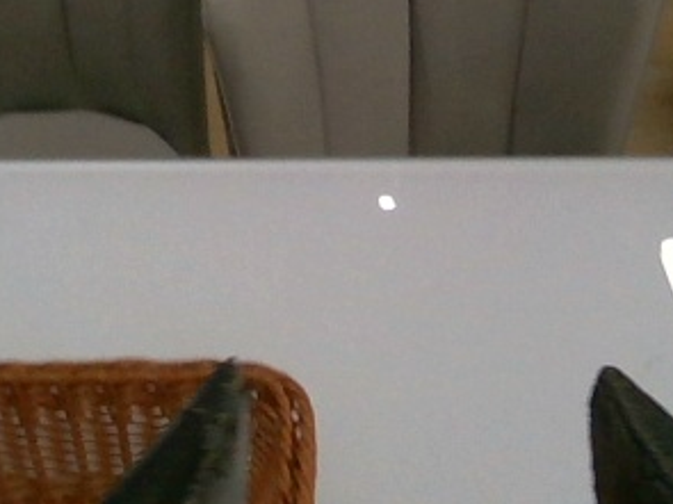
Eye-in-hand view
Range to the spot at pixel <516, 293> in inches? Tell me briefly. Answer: The depth is 23.3 in.
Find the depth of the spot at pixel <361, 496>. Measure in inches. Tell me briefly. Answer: I'd say 18.0 in.
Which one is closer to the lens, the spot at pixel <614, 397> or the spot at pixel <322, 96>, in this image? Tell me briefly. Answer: Looks like the spot at pixel <614, 397>.
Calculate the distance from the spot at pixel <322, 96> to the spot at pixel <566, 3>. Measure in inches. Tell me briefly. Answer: Around 10.8 in, point to point.
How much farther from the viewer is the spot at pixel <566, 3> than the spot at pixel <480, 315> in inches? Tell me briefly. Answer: Estimated 13.6 in.
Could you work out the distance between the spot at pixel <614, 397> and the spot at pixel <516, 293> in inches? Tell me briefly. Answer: Around 20.0 in.
